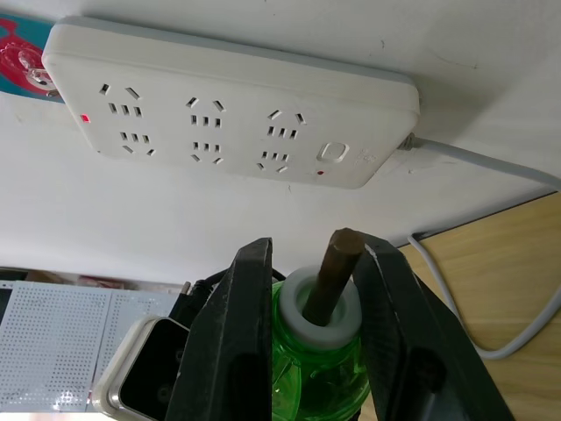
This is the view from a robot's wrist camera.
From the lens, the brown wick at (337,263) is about 7.1 cm away.
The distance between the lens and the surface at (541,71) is 16.3 cm.
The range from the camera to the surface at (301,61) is 15.6 cm.
